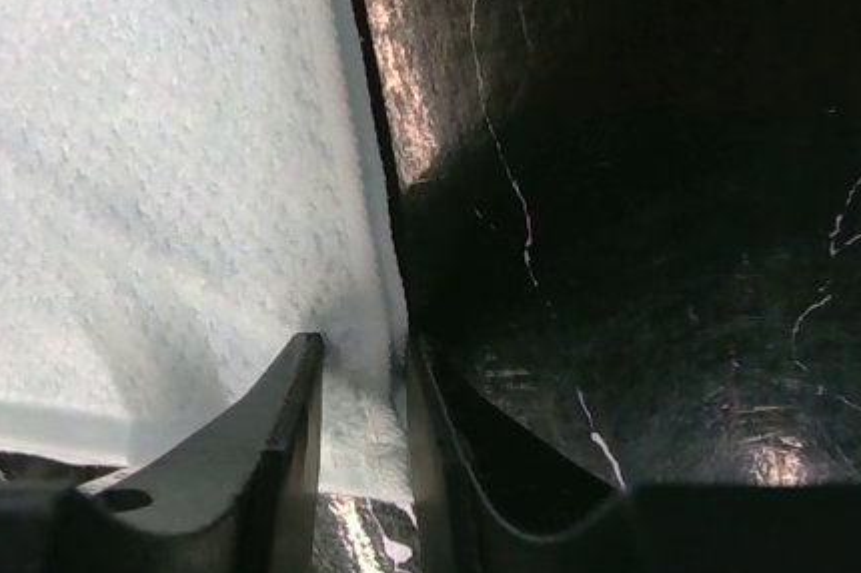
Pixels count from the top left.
Q: Work out how far left or right the white towel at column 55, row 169 is from the claw.
(1) 62 mm right (2) 62 mm left
A: 2
Q: The white towel — how far ahead of the fingertips along the approach axis?
(1) 46 mm (2) 33 mm
A: 2
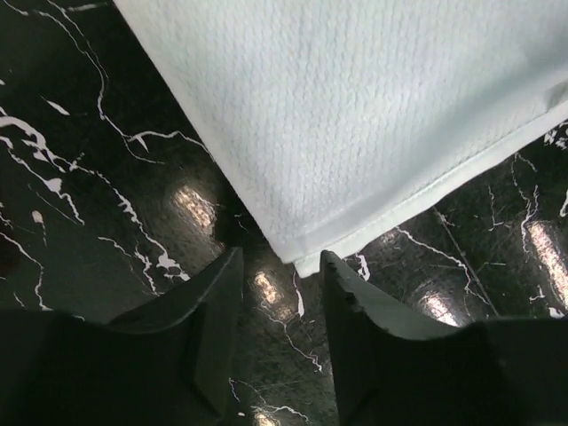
Q: Work out how far left or right the white towel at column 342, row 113 is from the claw.
(1) 31 mm left (2) 31 mm right
A: 2
Q: The white towel — how far ahead of the fingertips along the approach axis?
(1) 77 mm (2) 159 mm
A: 1
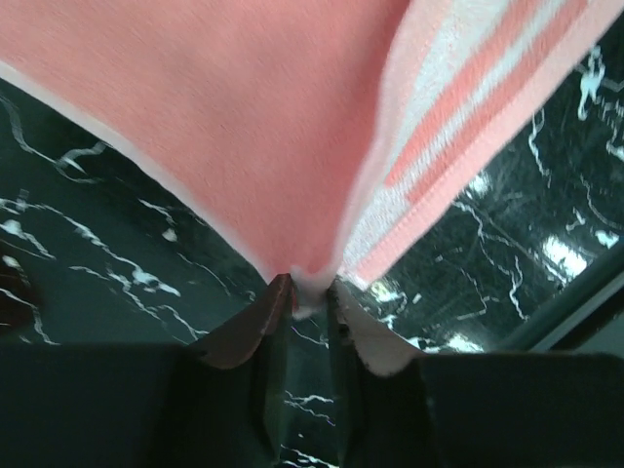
Q: Work out how far left or right the salmon-pink towel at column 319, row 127 is from the claw. (in millimetres) A rough figure will do.
A: 4 mm right
Q: The salmon-pink towel — how far ahead of the fingertips along the approach axis?
(1) 66 mm (2) 138 mm (3) 289 mm (4) 605 mm
A: 1
